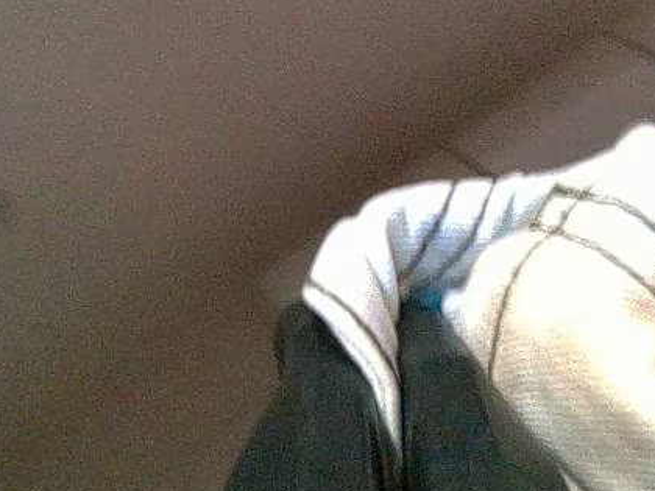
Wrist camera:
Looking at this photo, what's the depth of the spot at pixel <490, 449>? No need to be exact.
6 cm
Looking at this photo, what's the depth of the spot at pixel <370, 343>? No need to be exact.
8 cm
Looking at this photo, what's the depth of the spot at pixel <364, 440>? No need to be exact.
7 cm
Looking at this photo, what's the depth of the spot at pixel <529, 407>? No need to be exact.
9 cm
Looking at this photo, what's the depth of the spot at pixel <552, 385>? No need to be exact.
9 cm
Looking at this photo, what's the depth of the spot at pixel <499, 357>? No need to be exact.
9 cm
